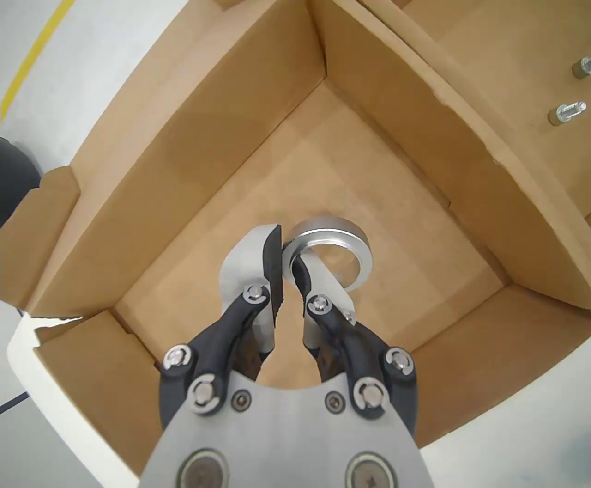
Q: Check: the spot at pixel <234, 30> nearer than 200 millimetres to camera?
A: Yes
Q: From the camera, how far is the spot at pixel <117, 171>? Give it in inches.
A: ~5.5 inches
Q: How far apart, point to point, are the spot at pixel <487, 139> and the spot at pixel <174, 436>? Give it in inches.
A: ~6.1 inches
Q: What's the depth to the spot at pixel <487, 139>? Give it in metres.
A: ~0.091 metres
